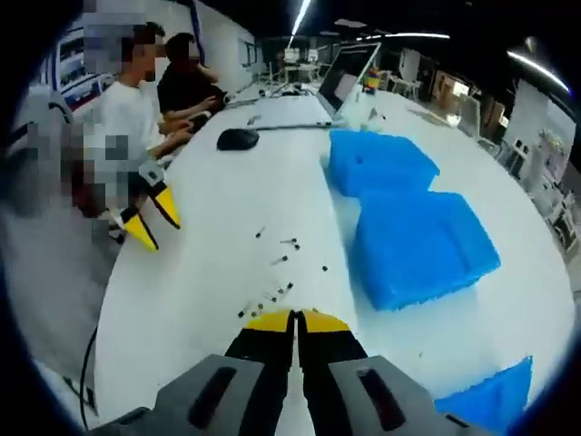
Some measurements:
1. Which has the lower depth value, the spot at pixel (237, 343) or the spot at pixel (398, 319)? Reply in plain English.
The spot at pixel (237, 343) is nearer.
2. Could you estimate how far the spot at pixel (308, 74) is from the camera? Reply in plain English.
Maybe 368.5 centimetres.
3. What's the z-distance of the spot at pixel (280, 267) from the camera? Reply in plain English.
I'd say 19.8 centimetres.
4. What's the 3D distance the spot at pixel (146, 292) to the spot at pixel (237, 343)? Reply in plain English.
About 19.0 centimetres.
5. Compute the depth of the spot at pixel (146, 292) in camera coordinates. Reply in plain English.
Maybe 16.8 centimetres.
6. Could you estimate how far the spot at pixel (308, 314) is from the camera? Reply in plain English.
I'd estimate 9.9 centimetres.
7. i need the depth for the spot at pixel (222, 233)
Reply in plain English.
I'd say 23.0 centimetres.
